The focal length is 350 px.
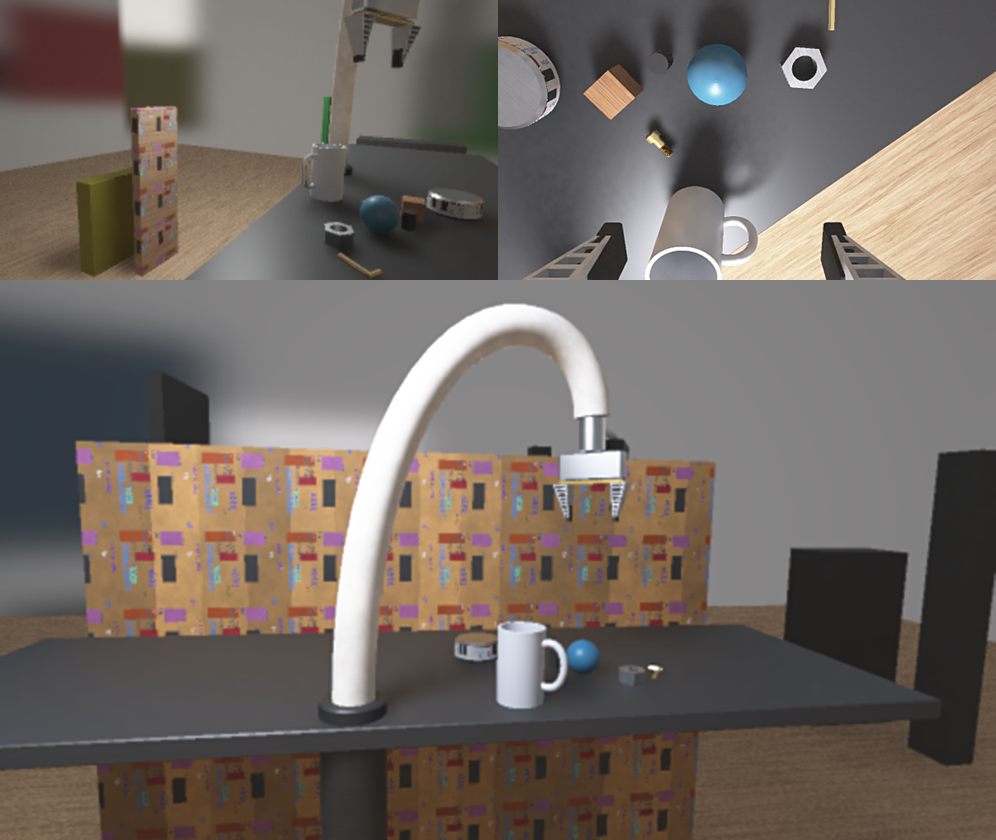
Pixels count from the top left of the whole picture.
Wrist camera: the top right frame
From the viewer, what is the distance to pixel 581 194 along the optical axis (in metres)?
0.410

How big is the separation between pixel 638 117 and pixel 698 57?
0.108 m

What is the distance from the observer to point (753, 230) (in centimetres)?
37.1

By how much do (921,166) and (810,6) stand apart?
116.4 centimetres

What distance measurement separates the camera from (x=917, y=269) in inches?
59.18

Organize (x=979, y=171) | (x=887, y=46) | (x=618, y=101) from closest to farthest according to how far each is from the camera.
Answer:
1. (x=618, y=101)
2. (x=887, y=46)
3. (x=979, y=171)

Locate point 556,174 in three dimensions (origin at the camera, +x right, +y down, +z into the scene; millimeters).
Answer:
(-215, 39, 400)

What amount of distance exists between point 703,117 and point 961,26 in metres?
0.276

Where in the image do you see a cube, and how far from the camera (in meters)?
(613,91), 0.333 meters

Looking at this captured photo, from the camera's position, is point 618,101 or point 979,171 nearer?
point 618,101

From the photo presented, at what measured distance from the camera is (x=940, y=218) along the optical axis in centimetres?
141.2

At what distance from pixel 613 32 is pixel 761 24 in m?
0.144

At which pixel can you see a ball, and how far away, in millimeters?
(716, 73), 307 millimeters

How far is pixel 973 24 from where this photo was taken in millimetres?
353

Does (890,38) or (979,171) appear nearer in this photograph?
(890,38)

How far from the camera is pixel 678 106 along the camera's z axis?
375 mm

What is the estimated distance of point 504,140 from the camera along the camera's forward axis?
0.383 meters

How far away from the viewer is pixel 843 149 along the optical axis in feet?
1.308

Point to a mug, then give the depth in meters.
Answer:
(698, 233), 0.331 meters

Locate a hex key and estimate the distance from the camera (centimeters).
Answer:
[832,14], 34.0 centimeters

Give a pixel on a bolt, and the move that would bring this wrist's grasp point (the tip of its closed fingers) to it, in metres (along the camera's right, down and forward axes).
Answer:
[659,142], offset (-0.084, -0.034, 0.247)

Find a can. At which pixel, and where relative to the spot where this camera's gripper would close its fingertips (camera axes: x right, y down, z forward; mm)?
[524,83], offset (-196, -89, 197)

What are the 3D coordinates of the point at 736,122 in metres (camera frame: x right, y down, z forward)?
(-0.011, -0.019, 0.383)
